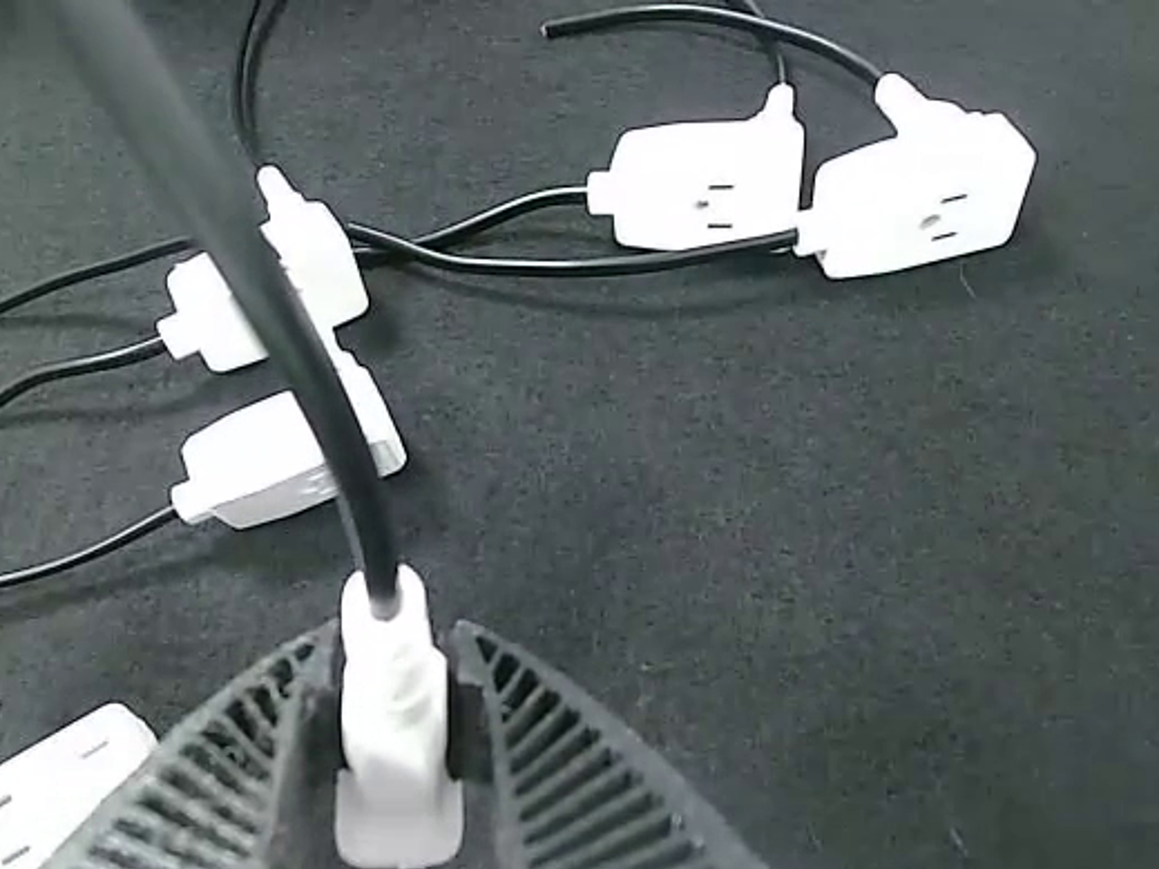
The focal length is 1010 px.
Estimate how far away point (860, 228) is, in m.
0.26
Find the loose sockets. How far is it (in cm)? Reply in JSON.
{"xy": [709, 182], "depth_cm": 26.7}
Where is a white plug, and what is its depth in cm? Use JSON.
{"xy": [389, 749], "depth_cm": 11.9}
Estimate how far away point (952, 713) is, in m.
0.20
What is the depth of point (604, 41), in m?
0.34
